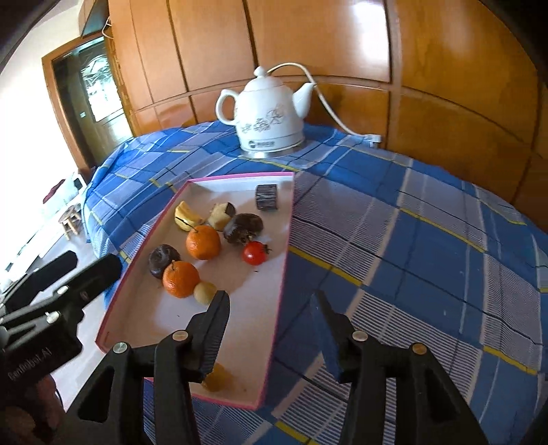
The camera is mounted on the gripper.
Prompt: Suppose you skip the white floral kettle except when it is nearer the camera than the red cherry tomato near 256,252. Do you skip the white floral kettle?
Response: yes

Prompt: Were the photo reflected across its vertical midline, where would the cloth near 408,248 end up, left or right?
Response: left

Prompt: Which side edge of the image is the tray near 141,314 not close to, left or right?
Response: right

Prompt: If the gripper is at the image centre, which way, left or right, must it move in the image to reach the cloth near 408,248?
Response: right

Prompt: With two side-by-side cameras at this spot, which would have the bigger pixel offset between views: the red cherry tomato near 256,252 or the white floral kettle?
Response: the red cherry tomato

